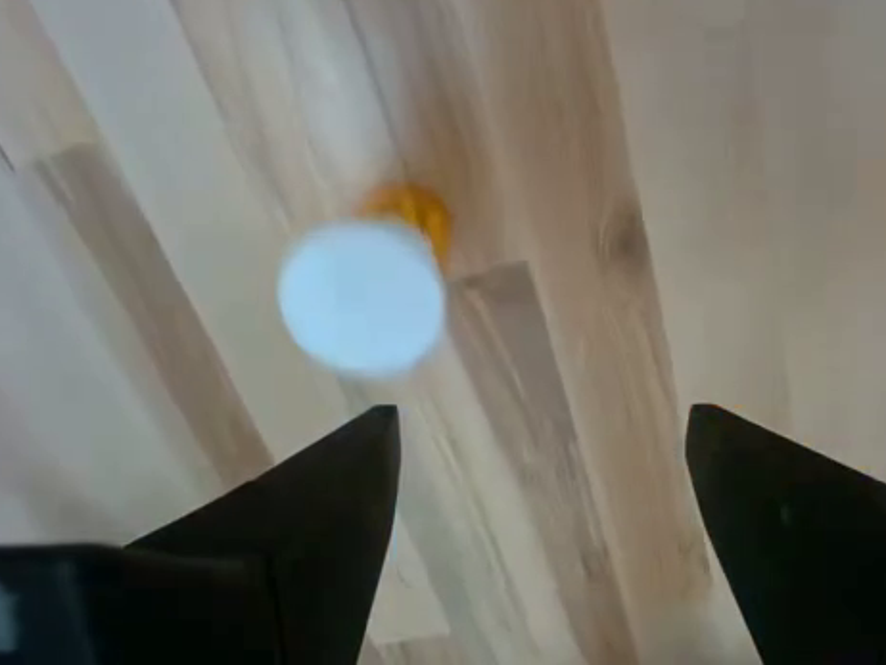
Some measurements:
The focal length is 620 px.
**How wide is the white cap at (359, 290), for grasping purposes in cm?**
4.5

